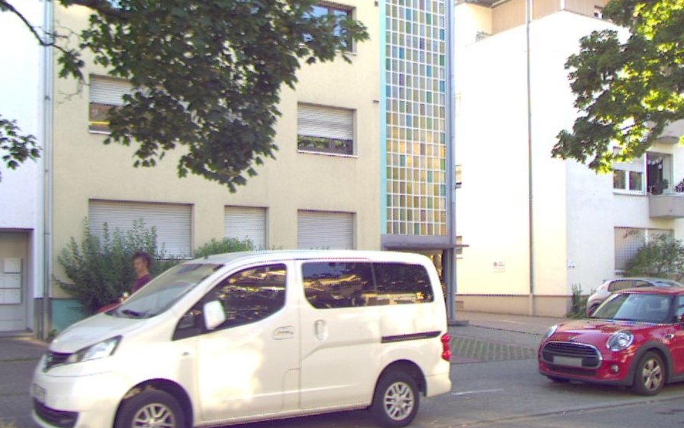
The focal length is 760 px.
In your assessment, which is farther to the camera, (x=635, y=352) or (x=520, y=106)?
(x=520, y=106)

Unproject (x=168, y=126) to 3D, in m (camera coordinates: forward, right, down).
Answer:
(8.96, -2.06, -0.99)

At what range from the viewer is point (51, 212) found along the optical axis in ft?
54.4

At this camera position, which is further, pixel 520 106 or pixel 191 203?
pixel 520 106

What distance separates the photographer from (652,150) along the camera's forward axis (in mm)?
30683

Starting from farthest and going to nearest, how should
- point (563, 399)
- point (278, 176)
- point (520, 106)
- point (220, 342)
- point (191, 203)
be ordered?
point (520, 106), point (278, 176), point (191, 203), point (563, 399), point (220, 342)

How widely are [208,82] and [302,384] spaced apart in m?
3.92

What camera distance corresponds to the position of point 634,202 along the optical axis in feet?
94.8

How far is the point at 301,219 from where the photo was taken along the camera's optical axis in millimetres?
20339

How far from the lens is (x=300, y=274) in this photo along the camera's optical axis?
24.9ft

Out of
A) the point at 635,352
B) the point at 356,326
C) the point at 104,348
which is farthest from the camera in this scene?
the point at 635,352

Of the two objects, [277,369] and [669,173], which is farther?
[669,173]

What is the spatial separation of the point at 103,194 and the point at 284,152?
488 cm

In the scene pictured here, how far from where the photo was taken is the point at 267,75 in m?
9.09

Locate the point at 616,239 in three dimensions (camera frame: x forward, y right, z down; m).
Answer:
(28.43, 10.07, 0.91)

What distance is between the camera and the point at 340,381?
302 inches

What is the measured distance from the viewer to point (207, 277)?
7.10 meters

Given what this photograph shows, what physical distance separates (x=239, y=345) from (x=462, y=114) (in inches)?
990

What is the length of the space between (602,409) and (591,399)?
716 millimetres

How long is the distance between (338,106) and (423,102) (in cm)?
361

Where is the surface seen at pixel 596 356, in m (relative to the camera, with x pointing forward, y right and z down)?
(10.43, 3.46, 1.87)

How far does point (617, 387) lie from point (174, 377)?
21.9 ft

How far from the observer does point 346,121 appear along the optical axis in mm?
21376
